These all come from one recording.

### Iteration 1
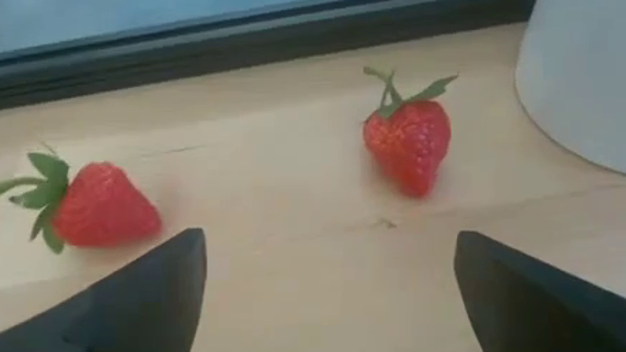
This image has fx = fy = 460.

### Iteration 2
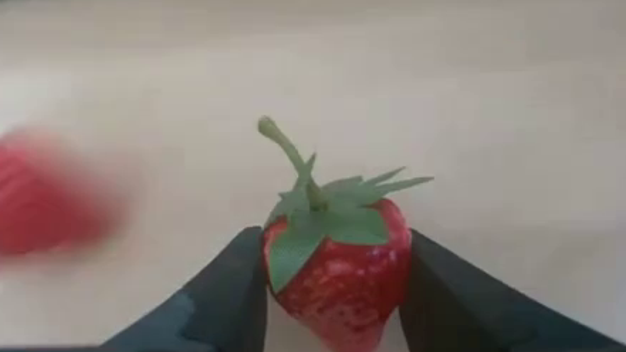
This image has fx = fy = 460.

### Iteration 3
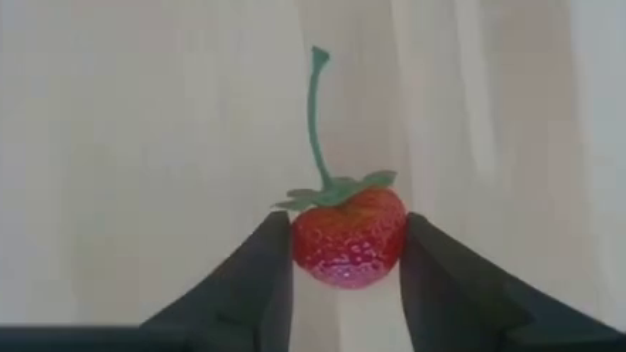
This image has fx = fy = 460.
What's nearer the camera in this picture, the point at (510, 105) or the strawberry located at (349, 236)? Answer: The strawberry located at (349, 236).
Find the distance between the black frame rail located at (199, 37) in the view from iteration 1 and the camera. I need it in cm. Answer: ~22 cm.
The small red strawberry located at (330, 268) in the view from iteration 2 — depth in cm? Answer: ~9 cm.
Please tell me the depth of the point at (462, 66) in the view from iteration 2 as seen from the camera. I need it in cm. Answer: ~13 cm.
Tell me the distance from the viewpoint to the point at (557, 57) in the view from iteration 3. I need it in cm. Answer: ~24 cm.
